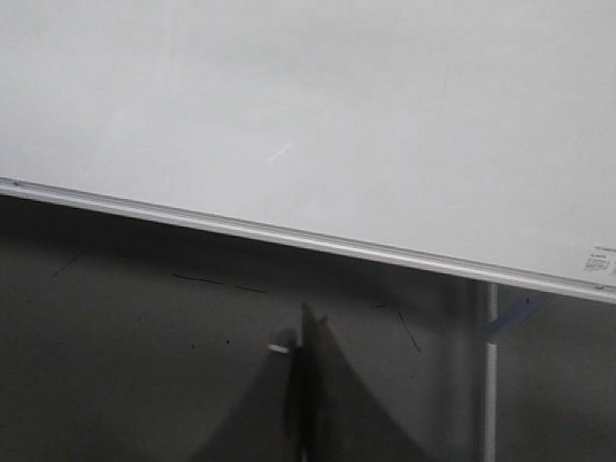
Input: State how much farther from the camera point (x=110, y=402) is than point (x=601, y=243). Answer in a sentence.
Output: That's about 58.9 centimetres.
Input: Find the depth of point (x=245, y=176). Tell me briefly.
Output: 47.4 centimetres, roughly.
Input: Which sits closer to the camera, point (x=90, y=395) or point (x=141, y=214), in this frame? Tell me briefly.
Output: Going with point (x=141, y=214).
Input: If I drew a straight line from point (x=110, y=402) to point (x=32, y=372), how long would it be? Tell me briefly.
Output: roughly 16.2 centimetres
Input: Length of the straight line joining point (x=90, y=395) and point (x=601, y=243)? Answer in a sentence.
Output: My estimate is 92.2 centimetres.
